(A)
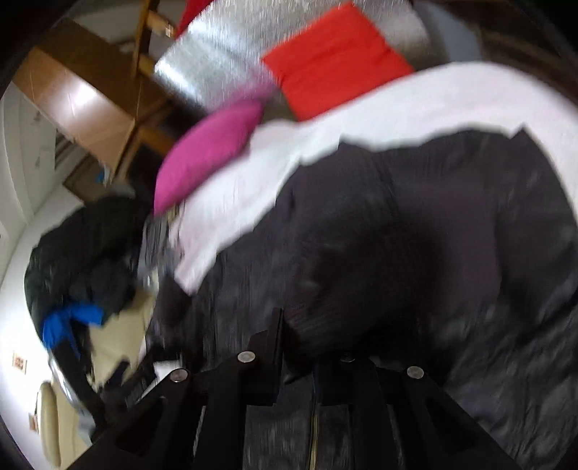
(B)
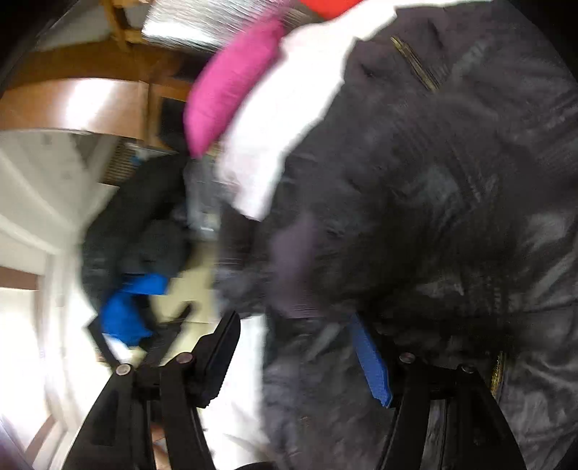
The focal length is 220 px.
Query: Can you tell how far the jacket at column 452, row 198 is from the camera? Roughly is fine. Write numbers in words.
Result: ten centimetres
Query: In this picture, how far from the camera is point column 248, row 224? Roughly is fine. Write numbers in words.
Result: thirty-one centimetres
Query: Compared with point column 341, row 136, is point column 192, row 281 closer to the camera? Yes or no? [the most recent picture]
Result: no
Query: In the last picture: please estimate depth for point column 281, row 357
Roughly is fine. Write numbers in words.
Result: twenty-one centimetres
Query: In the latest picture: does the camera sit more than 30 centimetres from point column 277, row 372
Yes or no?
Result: no
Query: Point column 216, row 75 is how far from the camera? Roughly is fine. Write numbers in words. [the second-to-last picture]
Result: sixty-two centimetres
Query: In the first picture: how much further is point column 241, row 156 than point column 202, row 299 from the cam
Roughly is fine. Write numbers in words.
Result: seventeen centimetres
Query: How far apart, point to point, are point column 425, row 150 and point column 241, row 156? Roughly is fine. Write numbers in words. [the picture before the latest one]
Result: forty-three centimetres
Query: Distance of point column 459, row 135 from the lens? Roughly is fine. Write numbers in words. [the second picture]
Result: nine centimetres
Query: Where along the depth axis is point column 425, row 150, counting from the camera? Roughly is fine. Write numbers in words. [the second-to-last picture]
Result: twenty centimetres
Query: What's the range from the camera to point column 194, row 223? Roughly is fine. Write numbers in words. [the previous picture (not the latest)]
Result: sixty-one centimetres
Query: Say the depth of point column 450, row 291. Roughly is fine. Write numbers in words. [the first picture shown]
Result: twelve centimetres
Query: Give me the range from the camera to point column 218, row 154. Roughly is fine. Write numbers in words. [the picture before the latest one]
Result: forty-five centimetres
